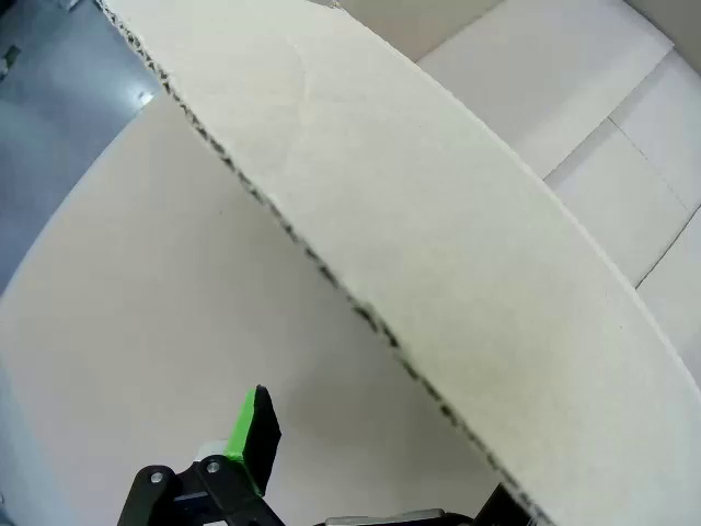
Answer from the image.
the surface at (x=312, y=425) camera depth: 9.5 in
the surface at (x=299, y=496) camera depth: 9.4 in
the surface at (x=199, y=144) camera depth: 11.3 in
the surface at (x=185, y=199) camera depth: 11.2 in
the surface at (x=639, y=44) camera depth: 8.8 in
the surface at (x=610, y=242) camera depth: 8.5 in
